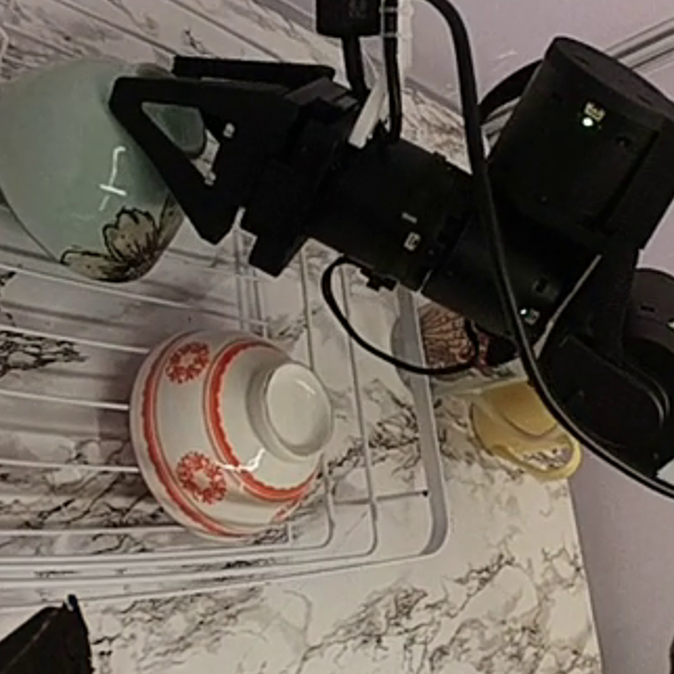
Prompt: Is the small red-and-white patterned bowl at column 229, row 417 closer to the image's left edge than to its right edge?
Response: yes

Prompt: If the gripper's lateral error is its position minus the smooth pale green cup's, with rightward positive in the camera view, is that error positive or negative?
Response: positive

